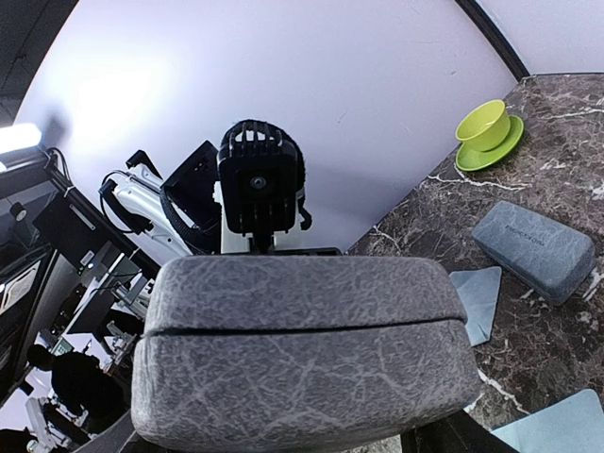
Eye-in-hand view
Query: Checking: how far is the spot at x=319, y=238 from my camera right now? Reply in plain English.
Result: The depth is 75.0 centimetres.
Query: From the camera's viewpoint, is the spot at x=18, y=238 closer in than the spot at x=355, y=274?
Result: No.
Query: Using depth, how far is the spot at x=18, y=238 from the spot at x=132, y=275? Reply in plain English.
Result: 369.4 centimetres
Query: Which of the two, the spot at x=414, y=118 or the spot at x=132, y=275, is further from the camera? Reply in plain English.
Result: Farther: the spot at x=132, y=275
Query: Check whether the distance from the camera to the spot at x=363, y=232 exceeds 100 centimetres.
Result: No.
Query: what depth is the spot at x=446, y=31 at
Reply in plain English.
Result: Its depth is about 58.8 centimetres.
